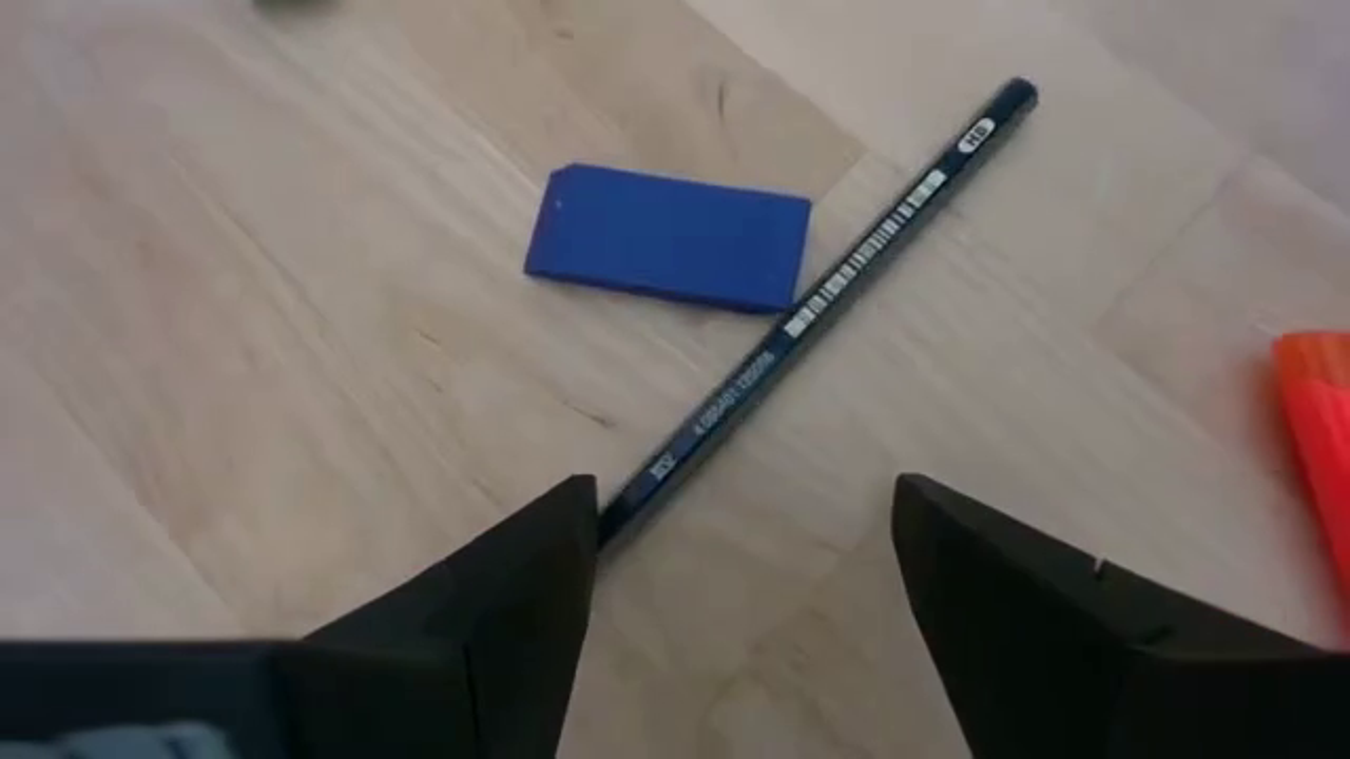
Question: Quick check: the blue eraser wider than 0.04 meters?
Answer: No

